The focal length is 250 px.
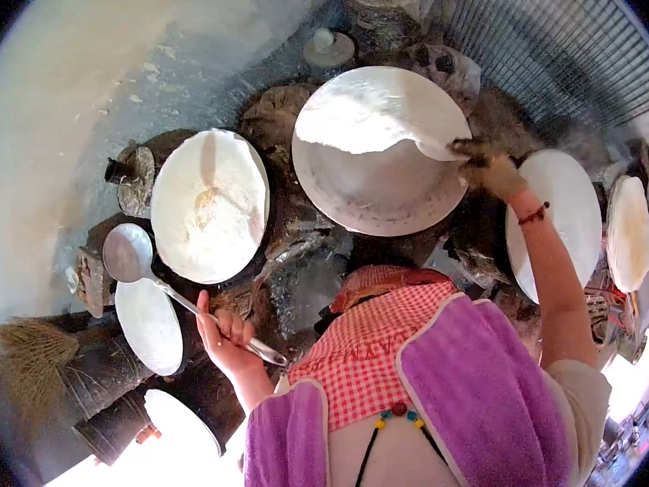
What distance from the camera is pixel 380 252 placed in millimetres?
1313

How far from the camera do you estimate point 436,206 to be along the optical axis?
1.494 ft

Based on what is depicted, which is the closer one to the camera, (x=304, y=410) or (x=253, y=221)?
(x=304, y=410)

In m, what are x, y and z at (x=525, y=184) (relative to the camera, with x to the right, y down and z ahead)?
(0.303, -0.089, 0.278)

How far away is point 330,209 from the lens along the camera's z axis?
499 millimetres

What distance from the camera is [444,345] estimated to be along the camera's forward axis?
0.671ft

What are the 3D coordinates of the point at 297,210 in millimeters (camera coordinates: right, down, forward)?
(-81, -99, 744)

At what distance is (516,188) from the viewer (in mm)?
287

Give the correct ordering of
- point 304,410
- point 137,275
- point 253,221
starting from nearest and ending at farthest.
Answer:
point 304,410, point 137,275, point 253,221

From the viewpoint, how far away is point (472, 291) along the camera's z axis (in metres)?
1.11

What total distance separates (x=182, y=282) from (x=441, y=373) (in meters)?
0.73

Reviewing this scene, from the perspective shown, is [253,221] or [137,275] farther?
[253,221]

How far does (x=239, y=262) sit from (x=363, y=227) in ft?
0.93

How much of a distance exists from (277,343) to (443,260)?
109.9 cm

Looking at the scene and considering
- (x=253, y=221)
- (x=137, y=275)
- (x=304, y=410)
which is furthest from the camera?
(x=253, y=221)

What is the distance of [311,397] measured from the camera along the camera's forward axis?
21.4 centimetres

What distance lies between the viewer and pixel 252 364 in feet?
1.09

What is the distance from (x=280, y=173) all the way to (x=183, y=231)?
29.4cm

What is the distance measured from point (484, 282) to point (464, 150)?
2.426ft

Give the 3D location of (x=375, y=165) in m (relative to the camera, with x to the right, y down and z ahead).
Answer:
(0.100, -0.154, 0.469)

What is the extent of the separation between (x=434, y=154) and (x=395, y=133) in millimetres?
91

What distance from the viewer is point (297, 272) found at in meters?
1.40
